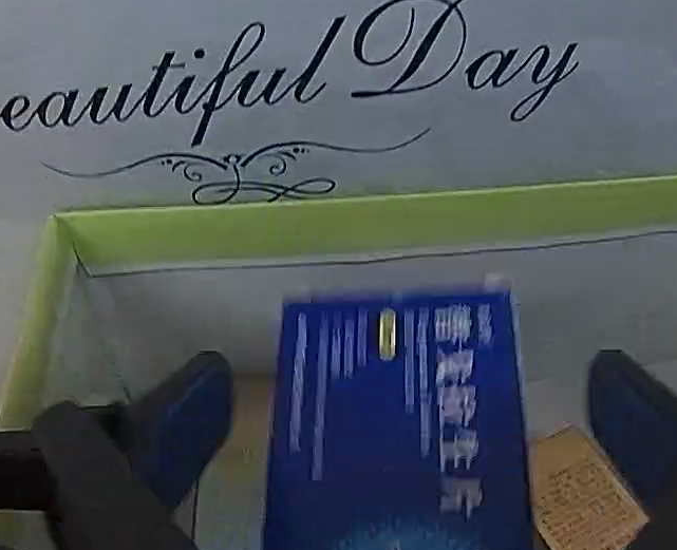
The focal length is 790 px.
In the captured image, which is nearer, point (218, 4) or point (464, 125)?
point (218, 4)

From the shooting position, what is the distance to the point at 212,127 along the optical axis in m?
0.189

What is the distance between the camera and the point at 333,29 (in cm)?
17.3

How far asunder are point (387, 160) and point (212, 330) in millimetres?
74

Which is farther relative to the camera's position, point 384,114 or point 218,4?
point 384,114

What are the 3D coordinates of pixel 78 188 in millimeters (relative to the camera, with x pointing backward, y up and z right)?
(-199, 21, -69)

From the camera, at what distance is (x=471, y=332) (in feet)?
0.472

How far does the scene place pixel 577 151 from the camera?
0.661 ft

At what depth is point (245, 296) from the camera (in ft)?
0.728

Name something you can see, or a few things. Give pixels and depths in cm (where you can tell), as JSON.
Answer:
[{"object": "green box", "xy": [526, 198], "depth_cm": 20.5}, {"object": "dark blue tablet box", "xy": [405, 431]}]

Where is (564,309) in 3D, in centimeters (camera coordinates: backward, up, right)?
(-23.2, -1.1, 6.8)

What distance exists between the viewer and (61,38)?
169mm

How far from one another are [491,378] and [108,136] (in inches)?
4.42

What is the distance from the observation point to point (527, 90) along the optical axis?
18.7cm

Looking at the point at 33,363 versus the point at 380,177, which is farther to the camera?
the point at 380,177

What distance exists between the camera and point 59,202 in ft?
0.663

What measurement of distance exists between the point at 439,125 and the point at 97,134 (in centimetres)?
8.6

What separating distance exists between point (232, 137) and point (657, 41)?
0.110 m
